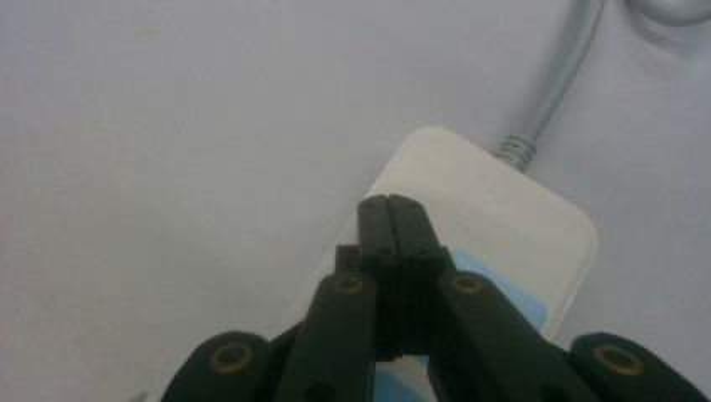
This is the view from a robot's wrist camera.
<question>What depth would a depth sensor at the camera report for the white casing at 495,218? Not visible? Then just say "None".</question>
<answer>About 113 mm from the camera.</answer>
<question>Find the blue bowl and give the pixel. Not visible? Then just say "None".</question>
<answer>None</answer>
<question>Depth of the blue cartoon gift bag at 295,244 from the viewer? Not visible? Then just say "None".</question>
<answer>None</answer>
